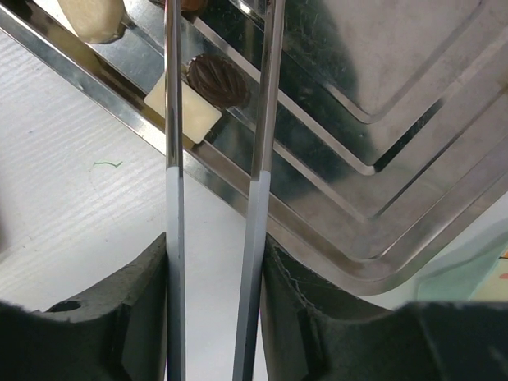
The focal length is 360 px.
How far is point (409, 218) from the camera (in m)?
0.223
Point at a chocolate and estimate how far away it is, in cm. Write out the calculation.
Pixel: (214, 77)
Edges: (192, 59), (245, 103)
Span in pixels = sqrt((245 - 192)**2 + (103 - 59)**2) = 69 px
Actual span ~ 3.5 cm
Depth = focal length * actual span / span in pixels = 360 * 3.5 / 69 = 18.3 cm
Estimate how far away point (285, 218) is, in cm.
21.7
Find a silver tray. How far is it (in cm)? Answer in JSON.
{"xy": [410, 135], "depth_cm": 20.6}
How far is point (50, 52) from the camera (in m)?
0.181
